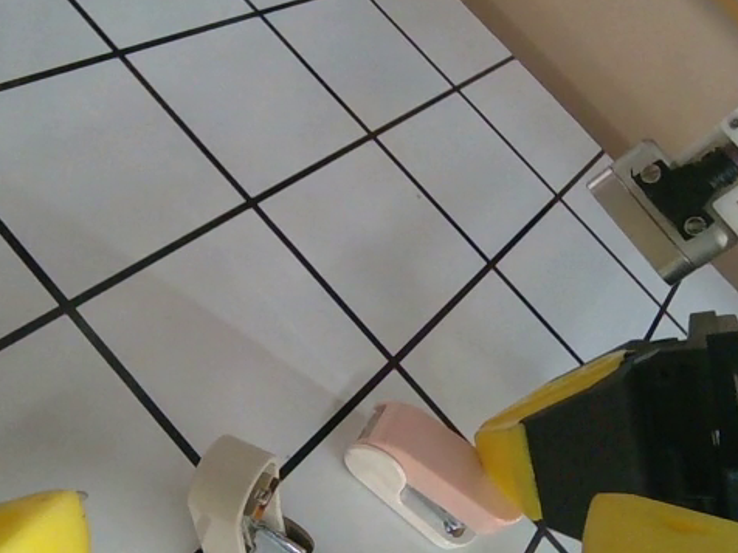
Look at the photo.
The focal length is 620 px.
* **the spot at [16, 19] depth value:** 27.4 centimetres.
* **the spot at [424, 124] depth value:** 38.6 centimetres.
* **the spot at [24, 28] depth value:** 27.4 centimetres.
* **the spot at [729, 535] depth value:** 7.7 centimetres.
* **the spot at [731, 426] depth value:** 17.0 centimetres.
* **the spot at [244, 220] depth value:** 28.1 centimetres.
